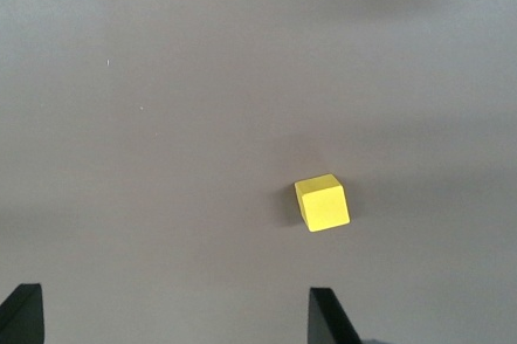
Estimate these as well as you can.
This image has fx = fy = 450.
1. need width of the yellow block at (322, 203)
5 cm
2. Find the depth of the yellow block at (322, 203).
53 cm
